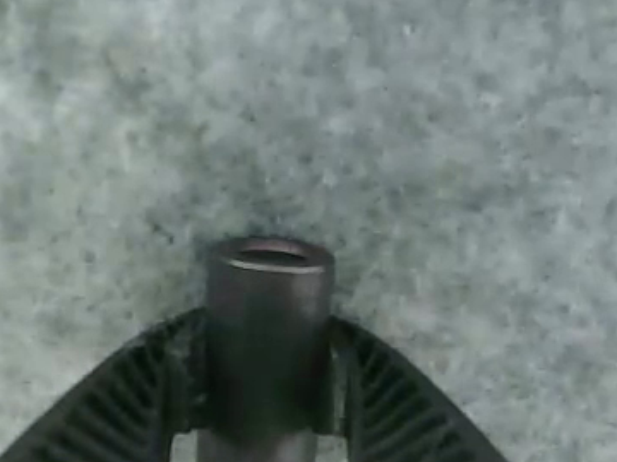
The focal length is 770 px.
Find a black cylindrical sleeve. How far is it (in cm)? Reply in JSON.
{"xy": [266, 296], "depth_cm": 10.6}
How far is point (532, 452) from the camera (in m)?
0.124
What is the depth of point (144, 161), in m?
0.114
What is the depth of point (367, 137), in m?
0.114
